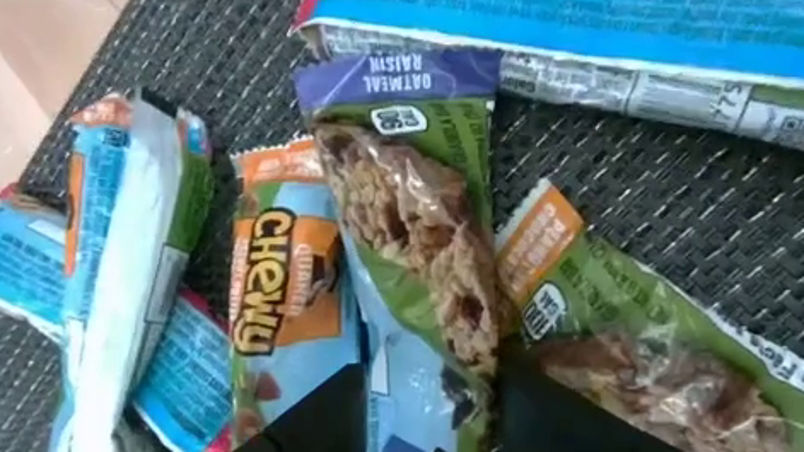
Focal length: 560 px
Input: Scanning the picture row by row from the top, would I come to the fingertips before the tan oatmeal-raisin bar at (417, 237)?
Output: no
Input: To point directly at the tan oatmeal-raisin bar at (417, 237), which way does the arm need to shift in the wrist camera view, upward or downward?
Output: up
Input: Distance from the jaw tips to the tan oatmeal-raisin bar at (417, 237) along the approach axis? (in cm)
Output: ~0.7 centimetres
